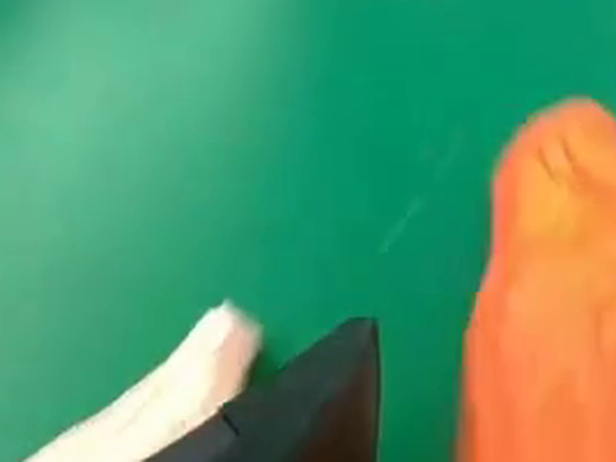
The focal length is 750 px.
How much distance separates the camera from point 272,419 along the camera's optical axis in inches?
2.90

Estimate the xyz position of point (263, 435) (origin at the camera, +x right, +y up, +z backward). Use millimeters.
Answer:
(-4, -19, -70)

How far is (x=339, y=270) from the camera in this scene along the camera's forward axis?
0.147 m

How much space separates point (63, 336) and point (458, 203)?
0.081 metres

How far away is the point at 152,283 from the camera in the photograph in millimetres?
155

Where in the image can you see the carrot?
[571, 355]

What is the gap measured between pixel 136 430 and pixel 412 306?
5.4 centimetres

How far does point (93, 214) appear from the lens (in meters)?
0.169

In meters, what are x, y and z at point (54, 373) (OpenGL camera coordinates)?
(-0.046, -0.027, -0.149)

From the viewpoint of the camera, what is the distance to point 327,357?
90mm

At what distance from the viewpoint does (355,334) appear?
0.316 ft

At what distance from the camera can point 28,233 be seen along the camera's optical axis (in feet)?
0.557

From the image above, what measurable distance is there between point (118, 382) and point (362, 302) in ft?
0.153

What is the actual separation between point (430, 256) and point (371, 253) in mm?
12

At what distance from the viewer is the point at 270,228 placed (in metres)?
0.156
